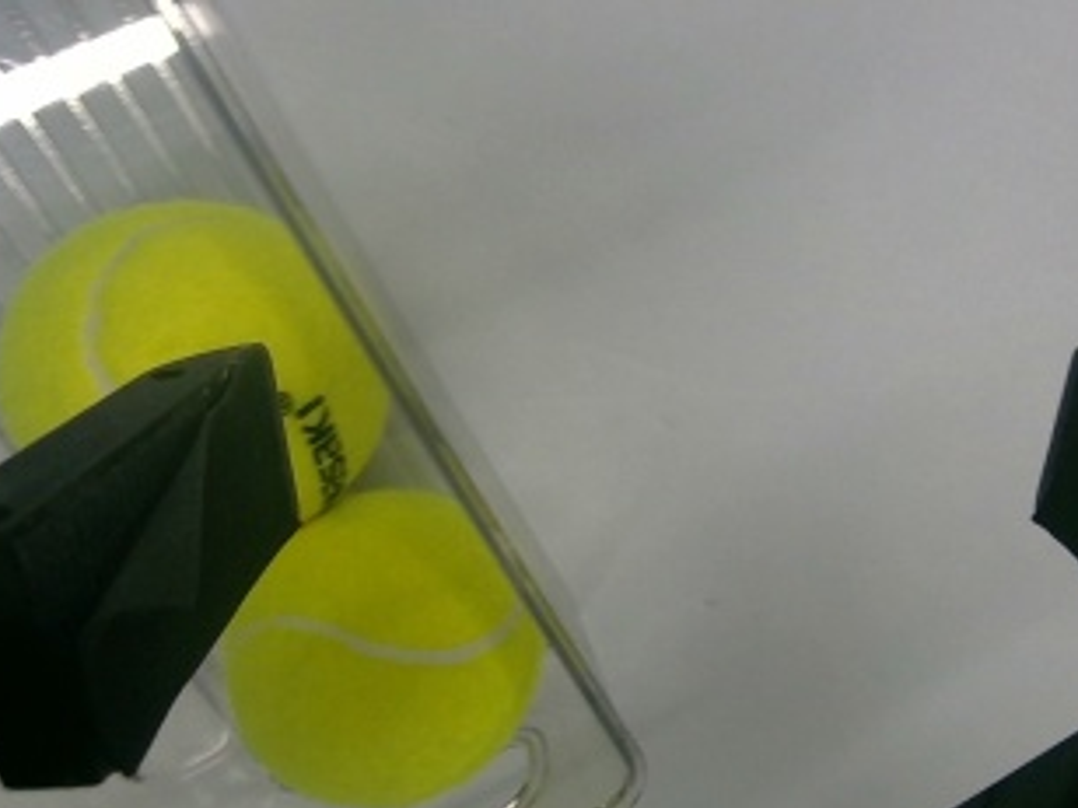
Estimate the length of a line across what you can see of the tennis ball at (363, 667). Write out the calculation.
Real span ≈ 5.6 cm
Endpoints: (246, 745), (503, 574)
Apparent span = √((503 - 246)² + (745 - 574)²) = 309 px
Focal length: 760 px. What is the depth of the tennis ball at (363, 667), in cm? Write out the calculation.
Depth = focal length · real span / apparent span = 760 · 5.6 / 309 = 13.8 cm
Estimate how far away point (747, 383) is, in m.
0.21
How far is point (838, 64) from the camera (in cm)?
20.3
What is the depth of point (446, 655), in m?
0.14
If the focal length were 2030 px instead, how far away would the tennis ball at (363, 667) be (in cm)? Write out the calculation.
Depth = focal length · real span / apparent span = 2030 · 5.6 / 309 = 36.8 cm
